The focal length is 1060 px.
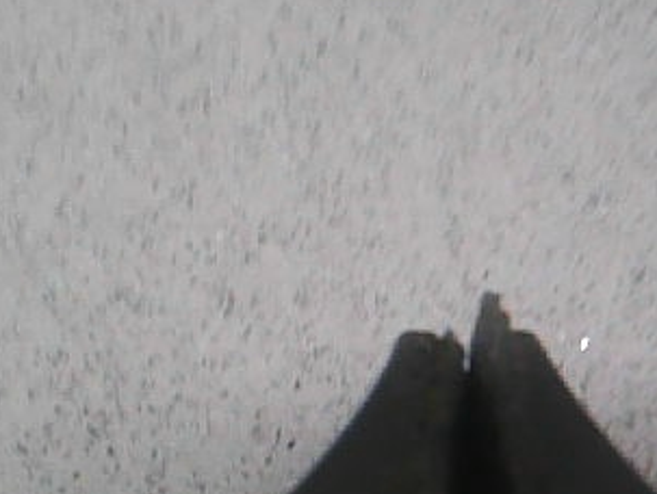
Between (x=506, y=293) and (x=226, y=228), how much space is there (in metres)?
0.079

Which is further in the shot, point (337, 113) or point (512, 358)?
point (337, 113)

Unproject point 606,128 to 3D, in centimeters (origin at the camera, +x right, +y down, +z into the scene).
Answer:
(8.0, -3.4, 29.8)

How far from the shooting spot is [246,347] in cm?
28.3

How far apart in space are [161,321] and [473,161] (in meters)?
0.095

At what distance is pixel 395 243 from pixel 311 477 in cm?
20.4

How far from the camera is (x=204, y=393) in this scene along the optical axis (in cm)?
28.0

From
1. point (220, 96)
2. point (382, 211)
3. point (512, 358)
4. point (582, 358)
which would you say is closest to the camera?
point (512, 358)

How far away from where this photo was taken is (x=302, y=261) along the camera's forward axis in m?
0.292

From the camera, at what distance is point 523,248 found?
0.286 metres

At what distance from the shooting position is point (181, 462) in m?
0.273

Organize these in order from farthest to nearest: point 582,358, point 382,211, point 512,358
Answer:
point 382,211
point 582,358
point 512,358

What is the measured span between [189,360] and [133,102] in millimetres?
82

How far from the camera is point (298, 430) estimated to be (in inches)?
10.73

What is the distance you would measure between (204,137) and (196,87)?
0.058ft

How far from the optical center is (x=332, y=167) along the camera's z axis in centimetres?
30.3

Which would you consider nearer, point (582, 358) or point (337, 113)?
point (582, 358)

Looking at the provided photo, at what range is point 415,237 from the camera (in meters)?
0.291

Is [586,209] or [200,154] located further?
[200,154]

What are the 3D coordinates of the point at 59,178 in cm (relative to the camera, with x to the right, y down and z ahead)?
(-7.4, -2.0, 31.1)

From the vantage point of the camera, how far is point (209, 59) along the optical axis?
323mm

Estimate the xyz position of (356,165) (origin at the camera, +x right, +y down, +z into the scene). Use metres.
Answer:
(0.008, -0.023, 0.302)

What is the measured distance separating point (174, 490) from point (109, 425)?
0.95 inches
